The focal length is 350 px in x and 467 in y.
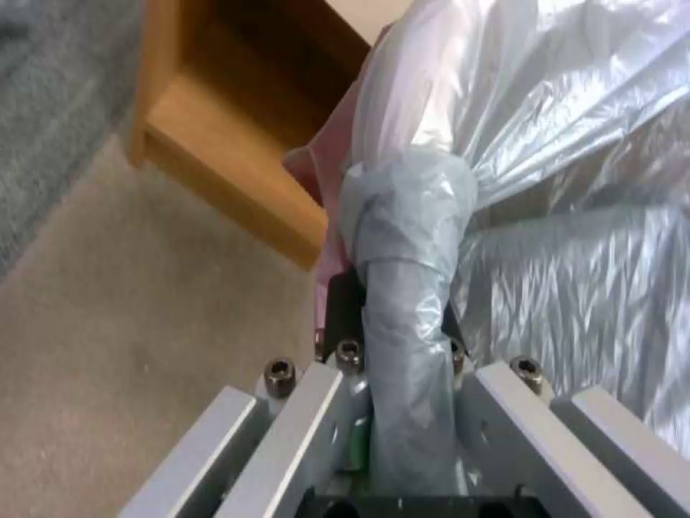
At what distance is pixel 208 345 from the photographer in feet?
1.36

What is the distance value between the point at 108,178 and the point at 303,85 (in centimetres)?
29.2

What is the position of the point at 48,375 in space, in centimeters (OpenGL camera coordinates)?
(-27.7, -8.2, -32.8)

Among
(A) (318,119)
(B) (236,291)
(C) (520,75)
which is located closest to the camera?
(C) (520,75)

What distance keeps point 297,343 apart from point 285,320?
0.03 meters

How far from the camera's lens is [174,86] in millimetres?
429

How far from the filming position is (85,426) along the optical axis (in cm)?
33.0

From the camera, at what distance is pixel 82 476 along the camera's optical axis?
12.44 inches

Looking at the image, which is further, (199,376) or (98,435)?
(199,376)

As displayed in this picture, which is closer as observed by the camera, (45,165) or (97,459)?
(97,459)

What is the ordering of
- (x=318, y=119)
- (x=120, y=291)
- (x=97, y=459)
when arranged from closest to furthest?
(x=97, y=459) → (x=120, y=291) → (x=318, y=119)

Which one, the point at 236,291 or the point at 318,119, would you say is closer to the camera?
the point at 236,291

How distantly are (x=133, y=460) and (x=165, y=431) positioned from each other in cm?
3.3

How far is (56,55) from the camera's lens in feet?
1.43

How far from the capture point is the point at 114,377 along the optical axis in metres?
0.36

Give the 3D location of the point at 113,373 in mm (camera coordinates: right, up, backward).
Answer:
(-234, -86, -357)

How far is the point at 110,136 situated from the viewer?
43.7 centimetres

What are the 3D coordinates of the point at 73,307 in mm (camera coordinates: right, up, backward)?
(-275, -37, -357)

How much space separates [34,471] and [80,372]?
0.223 ft

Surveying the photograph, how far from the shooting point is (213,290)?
442mm

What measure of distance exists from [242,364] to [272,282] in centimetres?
9.6

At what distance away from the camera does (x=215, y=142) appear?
0.43m
